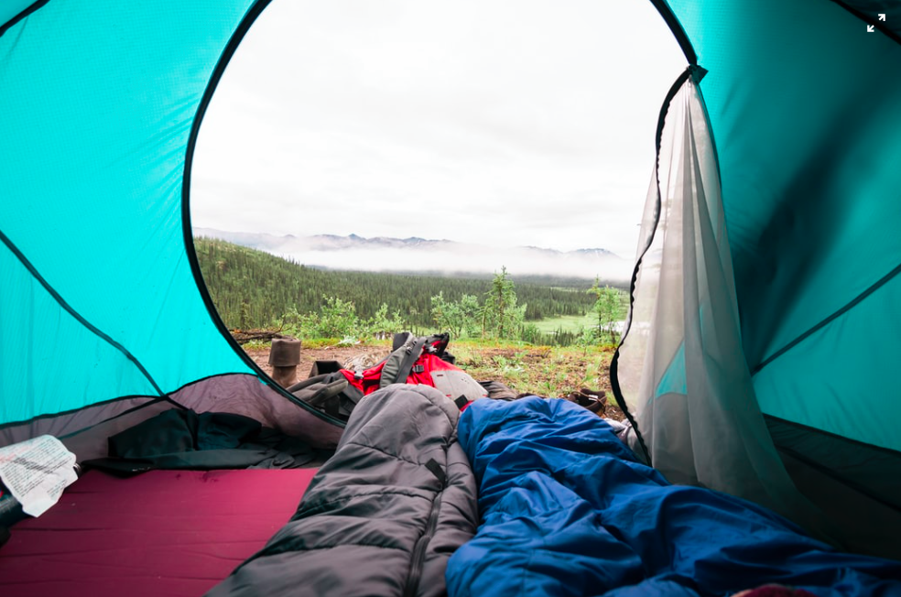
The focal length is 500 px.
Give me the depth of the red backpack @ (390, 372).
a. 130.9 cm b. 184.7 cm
b. 184.7 cm
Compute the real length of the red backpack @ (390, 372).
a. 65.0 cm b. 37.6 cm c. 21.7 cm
a. 65.0 cm
